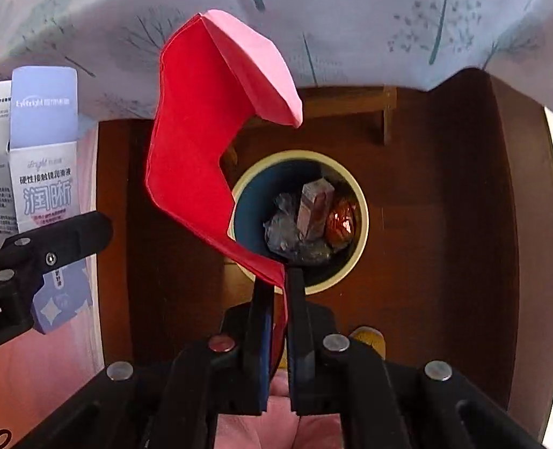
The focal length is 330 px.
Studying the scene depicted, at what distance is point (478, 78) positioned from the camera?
666 mm

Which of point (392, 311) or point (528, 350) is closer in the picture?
point (528, 350)

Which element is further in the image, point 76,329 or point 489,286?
point 489,286

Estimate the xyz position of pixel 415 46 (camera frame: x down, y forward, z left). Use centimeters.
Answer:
(-13.8, 21.8, -11.1)

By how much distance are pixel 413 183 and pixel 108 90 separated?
67.2cm

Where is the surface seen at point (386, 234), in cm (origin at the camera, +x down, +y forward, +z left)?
(2.7, 74.2, -25.4)

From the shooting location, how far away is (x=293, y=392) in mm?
74

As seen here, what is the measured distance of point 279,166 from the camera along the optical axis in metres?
0.56

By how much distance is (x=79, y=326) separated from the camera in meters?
0.50

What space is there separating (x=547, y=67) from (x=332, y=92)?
0.45 m

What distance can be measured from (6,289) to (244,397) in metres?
0.09

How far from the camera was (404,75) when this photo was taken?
0.868 ft

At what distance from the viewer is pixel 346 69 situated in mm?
259

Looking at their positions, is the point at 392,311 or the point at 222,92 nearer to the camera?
the point at 222,92

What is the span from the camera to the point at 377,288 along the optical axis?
2.454ft

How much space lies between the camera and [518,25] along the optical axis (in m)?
0.18

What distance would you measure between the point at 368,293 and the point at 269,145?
43.0 centimetres
